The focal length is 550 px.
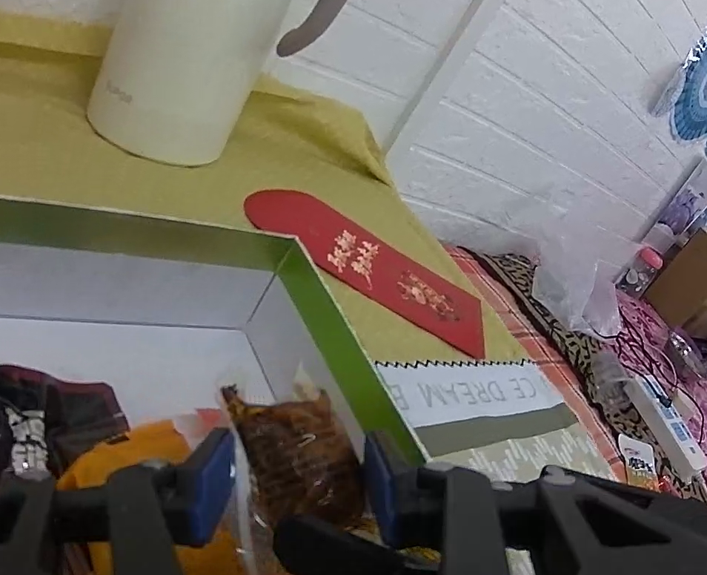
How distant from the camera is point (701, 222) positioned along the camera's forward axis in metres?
1.353

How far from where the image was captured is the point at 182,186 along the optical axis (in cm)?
41.2

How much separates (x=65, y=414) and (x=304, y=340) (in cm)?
12.0

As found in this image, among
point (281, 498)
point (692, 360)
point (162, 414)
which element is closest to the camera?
point (281, 498)

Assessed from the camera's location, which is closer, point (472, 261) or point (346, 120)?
point (346, 120)

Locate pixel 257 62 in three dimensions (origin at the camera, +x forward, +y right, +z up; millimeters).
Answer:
(416, -75, 182)

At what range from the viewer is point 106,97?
0.392m

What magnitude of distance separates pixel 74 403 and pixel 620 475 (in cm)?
60.1

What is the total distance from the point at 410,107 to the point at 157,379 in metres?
0.517

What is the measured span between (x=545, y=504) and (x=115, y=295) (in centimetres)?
22.1

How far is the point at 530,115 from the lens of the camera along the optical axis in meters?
0.766

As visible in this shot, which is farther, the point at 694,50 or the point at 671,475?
the point at 694,50

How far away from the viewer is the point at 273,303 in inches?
11.44

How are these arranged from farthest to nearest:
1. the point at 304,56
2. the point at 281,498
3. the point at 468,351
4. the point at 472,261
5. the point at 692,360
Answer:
the point at 692,360 > the point at 472,261 > the point at 304,56 > the point at 468,351 > the point at 281,498

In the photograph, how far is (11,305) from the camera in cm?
22.0

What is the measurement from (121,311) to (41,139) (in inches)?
7.93

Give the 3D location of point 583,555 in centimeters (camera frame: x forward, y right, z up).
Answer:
(6.8, 3.4, -3.8)

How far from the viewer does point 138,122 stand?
0.397m

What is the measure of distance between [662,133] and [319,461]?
1102 mm

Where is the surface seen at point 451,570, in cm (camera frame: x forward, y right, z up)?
(6.6, 1.4, -3.8)

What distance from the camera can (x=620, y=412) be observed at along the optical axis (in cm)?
73.4

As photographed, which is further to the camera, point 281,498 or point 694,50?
point 694,50

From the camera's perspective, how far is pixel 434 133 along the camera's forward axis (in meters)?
0.708
